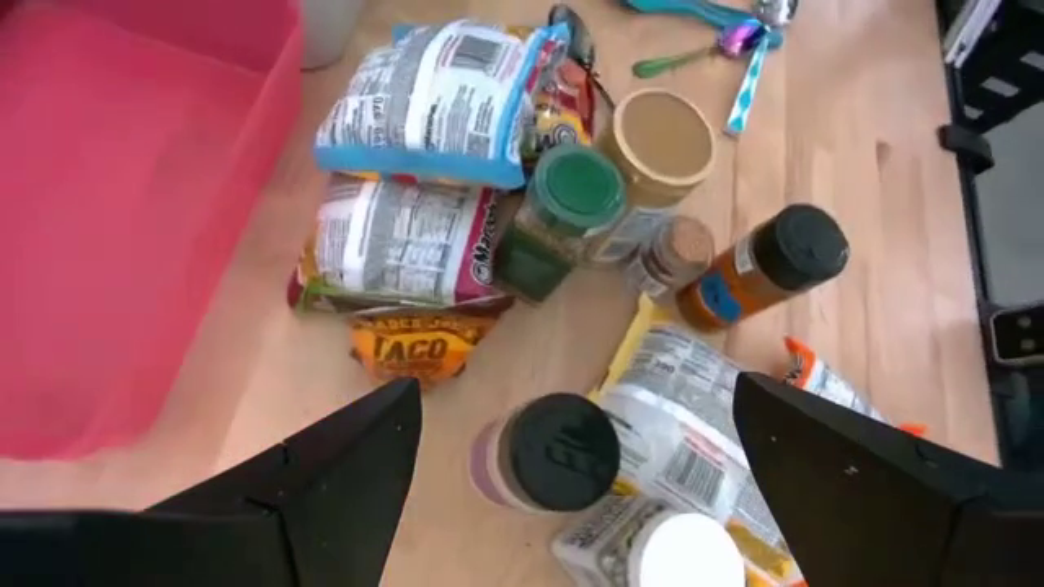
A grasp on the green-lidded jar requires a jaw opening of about 4 cm.
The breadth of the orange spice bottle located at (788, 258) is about 4 cm.
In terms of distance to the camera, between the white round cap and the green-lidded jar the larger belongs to the green-lidded jar.
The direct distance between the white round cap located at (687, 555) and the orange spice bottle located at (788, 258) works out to 15 cm.
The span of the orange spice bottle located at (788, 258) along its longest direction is 11 cm.
